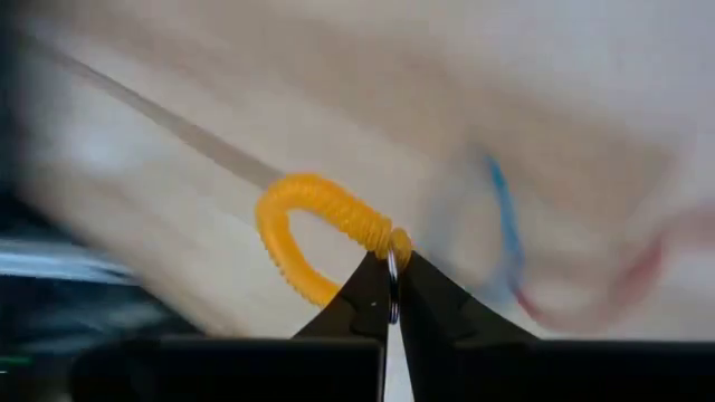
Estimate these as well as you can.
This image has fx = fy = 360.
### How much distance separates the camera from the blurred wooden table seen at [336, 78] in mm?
It's about 177 mm away.

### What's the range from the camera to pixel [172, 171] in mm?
240 mm, roughly.

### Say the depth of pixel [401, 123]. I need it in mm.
It's roughly 170 mm from the lens.

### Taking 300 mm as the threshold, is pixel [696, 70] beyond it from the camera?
no

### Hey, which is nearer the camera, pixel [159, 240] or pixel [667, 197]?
It's pixel [667, 197].

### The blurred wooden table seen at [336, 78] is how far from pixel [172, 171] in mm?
Roughly 135 mm.

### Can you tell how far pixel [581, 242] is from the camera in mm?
Roughly 151 mm.

